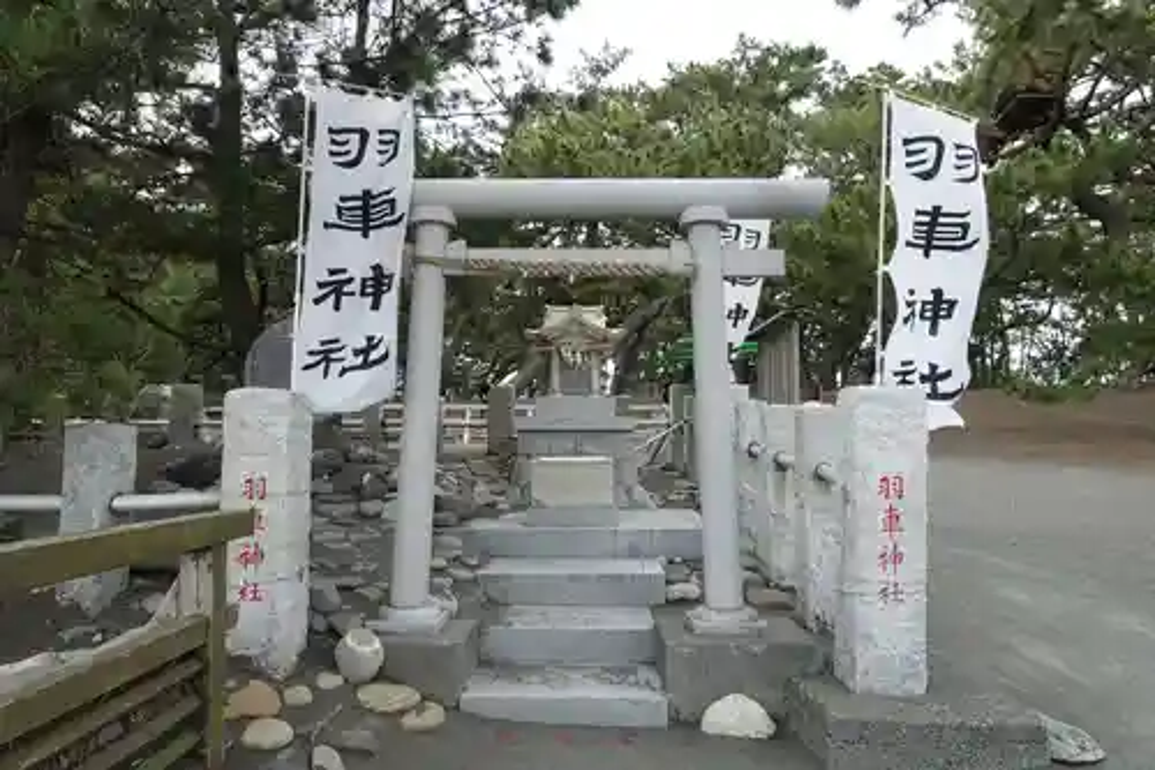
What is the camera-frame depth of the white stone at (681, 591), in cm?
610.9
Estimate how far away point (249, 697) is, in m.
4.211
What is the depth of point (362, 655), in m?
4.730
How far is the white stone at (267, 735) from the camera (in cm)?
402.7
